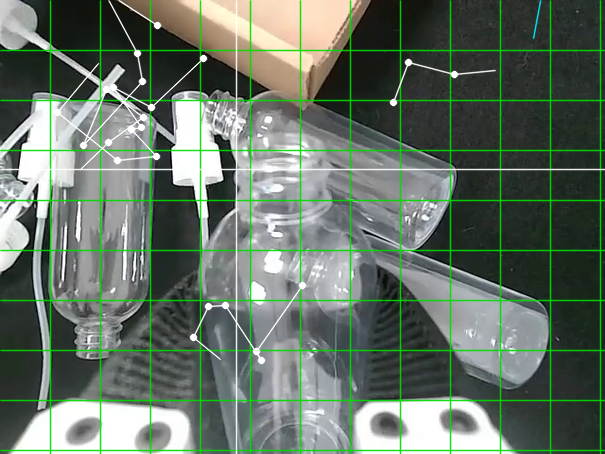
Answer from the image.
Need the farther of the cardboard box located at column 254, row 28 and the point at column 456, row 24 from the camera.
the point at column 456, row 24
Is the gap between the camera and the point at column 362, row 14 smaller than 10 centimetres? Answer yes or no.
no
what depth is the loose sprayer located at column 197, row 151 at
approximately 19.7 centimetres
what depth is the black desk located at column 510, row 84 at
approximately 20.6 centimetres
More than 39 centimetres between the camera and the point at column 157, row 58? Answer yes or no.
no
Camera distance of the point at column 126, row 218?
approximately 18.8 centimetres
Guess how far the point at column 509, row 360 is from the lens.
approximately 17.1 centimetres
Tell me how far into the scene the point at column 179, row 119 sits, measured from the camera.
approximately 19.8 centimetres
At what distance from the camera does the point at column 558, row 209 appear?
approximately 20.4 centimetres
